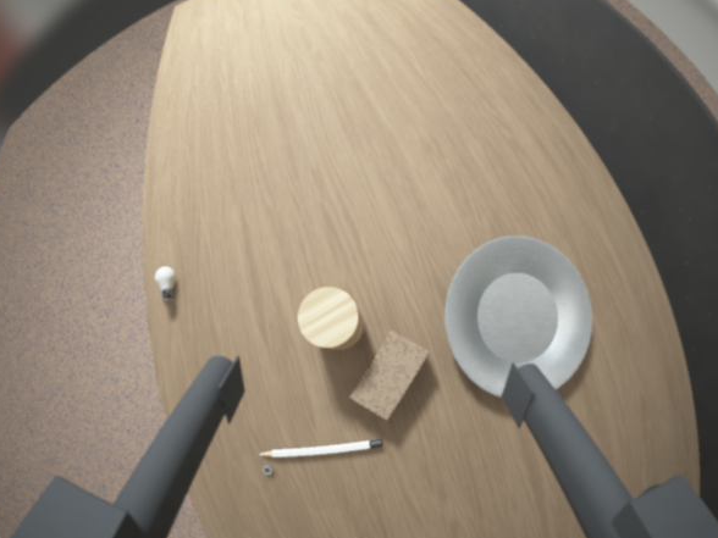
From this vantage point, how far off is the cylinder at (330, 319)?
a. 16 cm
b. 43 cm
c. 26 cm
c
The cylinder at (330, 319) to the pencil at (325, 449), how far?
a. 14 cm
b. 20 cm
a
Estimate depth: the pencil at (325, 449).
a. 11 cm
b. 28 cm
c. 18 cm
b
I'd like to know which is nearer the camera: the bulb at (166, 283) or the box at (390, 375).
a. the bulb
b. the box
b
